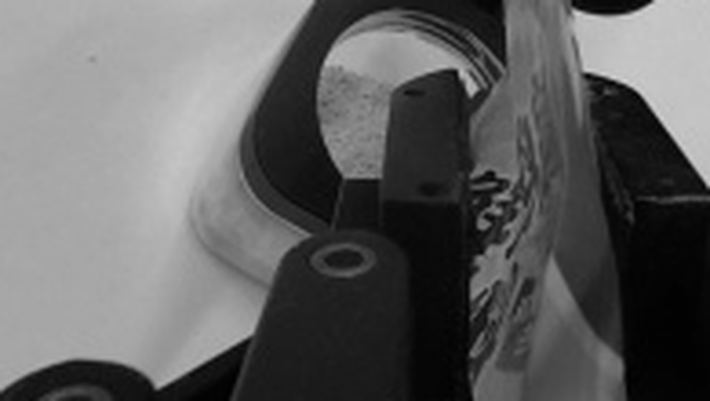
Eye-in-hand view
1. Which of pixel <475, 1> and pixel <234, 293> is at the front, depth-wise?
pixel <475, 1>
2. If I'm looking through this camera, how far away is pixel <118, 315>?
about 24cm
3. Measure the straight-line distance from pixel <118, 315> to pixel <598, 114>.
about 18cm
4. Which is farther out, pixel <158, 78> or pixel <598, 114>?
pixel <158, 78>
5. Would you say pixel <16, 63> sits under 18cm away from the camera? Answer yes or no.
no
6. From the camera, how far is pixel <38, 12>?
about 25cm
